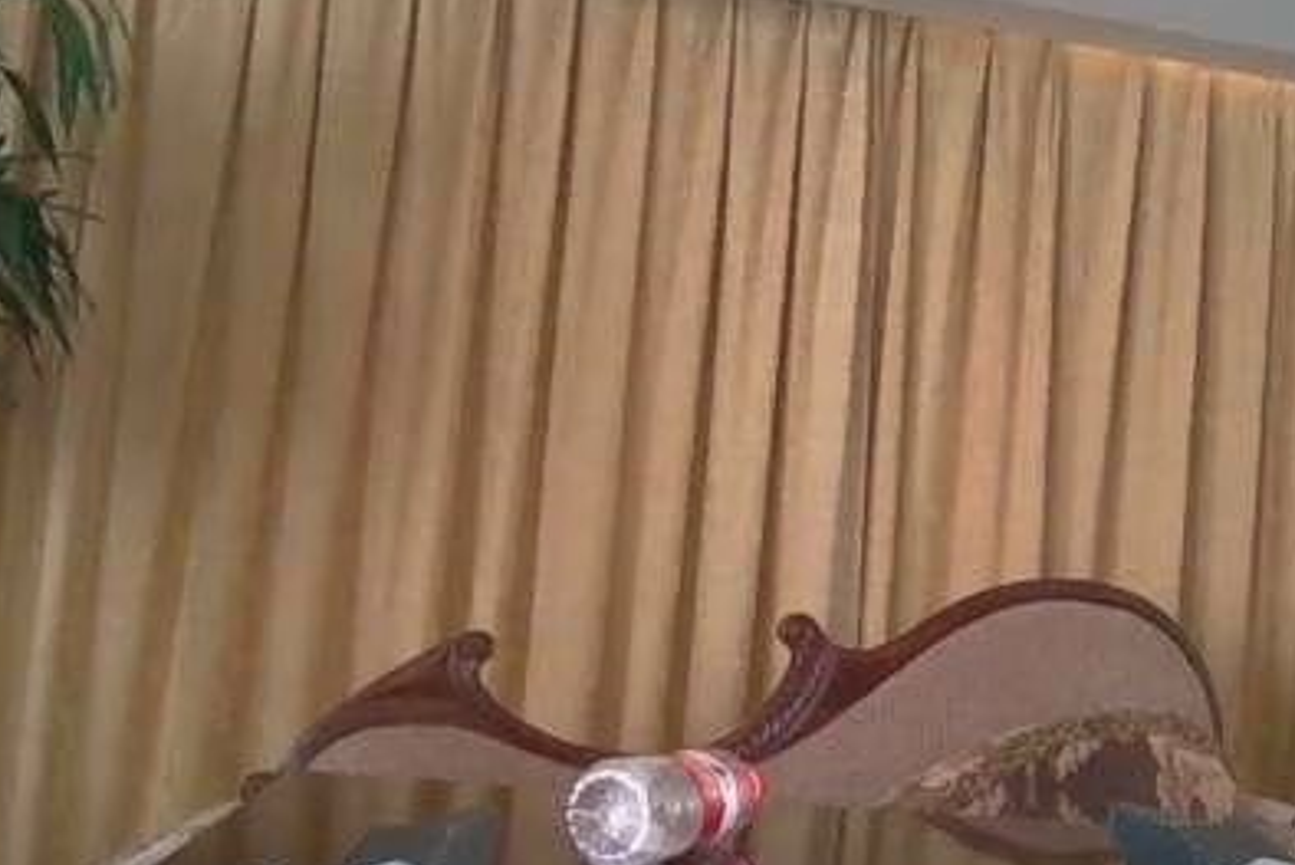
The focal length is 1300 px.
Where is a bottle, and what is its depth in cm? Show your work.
Location: (639, 810)
Endpoints: (653, 759), (676, 854)
Size in pixels = sqrt((676 - 653)^2 + (854 - 759)^2) = 98 px
Actual size: about 5.6 cm
Depth = focal length * actual size / size in pixels = 1300 * 5.6 / 98 = 74.3 cm
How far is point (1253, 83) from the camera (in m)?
3.118
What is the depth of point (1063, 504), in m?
2.970
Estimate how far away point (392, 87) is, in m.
2.714
